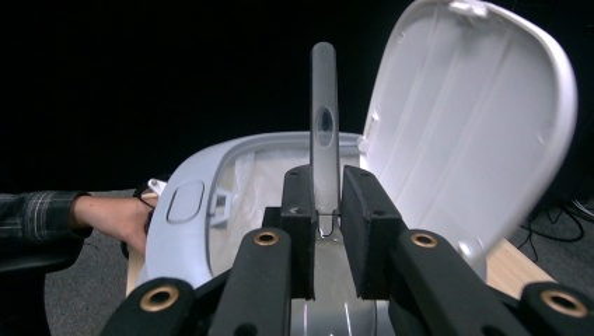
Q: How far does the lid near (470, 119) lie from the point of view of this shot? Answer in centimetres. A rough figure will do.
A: I'd say 15 centimetres.
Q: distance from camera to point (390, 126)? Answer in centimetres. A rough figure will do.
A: 24 centimetres, roughly.
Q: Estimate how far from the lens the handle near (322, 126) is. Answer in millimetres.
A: I'd estimate 111 millimetres.
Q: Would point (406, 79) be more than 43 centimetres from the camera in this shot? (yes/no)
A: no
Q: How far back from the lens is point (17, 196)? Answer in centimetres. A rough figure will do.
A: Estimated at 40 centimetres.
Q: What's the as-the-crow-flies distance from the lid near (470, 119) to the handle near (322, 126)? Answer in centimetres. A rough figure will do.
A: ~9 centimetres
